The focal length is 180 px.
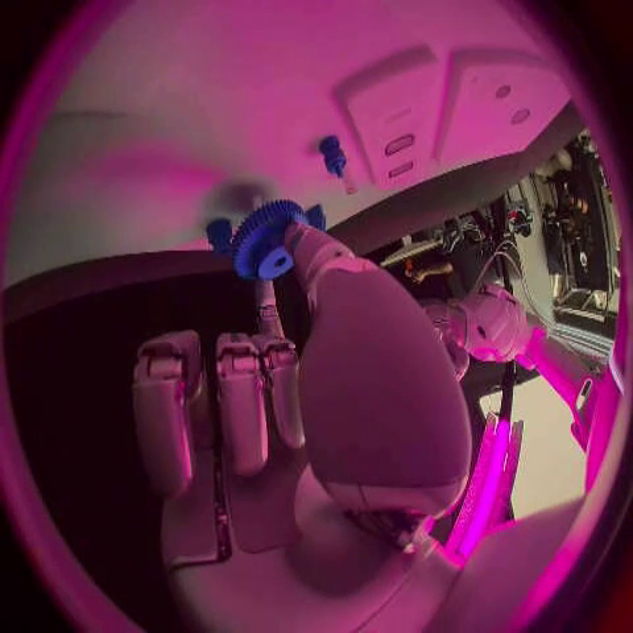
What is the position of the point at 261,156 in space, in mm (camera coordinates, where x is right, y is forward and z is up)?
(-30, 89, 78)

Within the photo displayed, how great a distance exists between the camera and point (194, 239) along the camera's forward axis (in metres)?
0.137

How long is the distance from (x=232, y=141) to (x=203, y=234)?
0.290ft

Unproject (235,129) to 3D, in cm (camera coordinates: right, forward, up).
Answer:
(-3.8, 6.5, 7.4)

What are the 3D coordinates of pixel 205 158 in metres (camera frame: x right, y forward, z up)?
(-0.057, 0.071, 0.068)

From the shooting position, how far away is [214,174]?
0.085 m

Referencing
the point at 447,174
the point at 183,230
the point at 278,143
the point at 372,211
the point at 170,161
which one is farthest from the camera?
the point at 372,211

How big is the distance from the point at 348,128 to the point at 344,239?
266mm

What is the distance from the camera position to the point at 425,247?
122.6 cm

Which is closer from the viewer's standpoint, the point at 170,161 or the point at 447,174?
the point at 170,161

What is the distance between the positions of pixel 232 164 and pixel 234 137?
0.018m

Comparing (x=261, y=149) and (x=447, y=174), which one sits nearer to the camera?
(x=261, y=149)

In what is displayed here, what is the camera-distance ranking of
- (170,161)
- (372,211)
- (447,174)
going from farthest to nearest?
(372,211)
(447,174)
(170,161)

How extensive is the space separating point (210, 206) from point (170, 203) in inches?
1.20

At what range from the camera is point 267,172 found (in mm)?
104

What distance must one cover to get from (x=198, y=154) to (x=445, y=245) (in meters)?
1.596

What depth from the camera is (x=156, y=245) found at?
4.45 inches

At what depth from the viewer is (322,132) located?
8.6 cm

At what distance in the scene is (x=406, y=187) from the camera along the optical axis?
0.613 ft

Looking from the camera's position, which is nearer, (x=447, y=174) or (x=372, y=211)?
(x=447, y=174)

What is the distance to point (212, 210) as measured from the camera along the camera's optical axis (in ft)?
0.378

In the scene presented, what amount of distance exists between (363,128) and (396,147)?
3.9cm

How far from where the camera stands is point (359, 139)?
90mm
